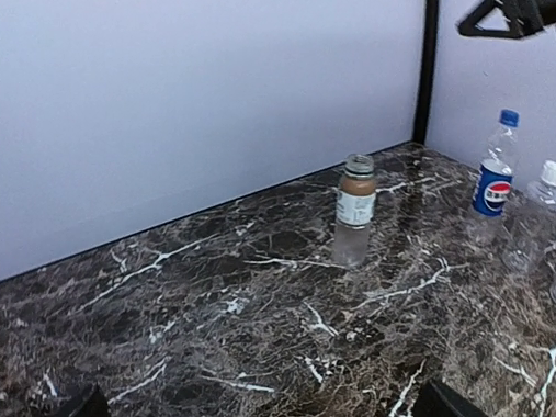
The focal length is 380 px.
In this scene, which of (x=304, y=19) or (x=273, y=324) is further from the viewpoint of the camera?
(x=304, y=19)

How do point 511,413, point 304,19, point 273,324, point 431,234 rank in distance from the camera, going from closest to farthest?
point 511,413
point 273,324
point 431,234
point 304,19

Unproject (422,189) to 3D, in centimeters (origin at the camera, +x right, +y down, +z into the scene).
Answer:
(31.1, -4.1, 77.0)

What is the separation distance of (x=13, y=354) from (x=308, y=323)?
403 millimetres

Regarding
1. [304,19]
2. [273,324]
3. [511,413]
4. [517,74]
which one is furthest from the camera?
[517,74]

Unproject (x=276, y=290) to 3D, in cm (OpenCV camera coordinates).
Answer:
(-0.1, 11.5, 52.1)

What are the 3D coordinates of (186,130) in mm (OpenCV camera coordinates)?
(-160, -139, 644)

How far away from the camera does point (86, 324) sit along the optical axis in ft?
1.487

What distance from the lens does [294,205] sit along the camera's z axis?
2.346ft

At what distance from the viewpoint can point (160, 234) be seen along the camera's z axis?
0.633 m

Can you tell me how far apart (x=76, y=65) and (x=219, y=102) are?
0.265m

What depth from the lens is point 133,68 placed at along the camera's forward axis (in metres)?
0.539

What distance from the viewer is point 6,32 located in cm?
39.6

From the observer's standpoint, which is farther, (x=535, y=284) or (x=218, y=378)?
(x=535, y=284)

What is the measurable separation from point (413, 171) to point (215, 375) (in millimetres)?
646

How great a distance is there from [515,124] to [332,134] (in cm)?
44.0

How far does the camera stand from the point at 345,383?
1.280 feet

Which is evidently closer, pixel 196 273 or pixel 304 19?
pixel 196 273

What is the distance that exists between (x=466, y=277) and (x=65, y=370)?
0.583m

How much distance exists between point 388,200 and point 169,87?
46.3 centimetres

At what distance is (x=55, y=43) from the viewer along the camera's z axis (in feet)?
1.473

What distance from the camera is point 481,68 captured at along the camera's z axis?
83.1cm

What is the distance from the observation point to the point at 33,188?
51.8 cm
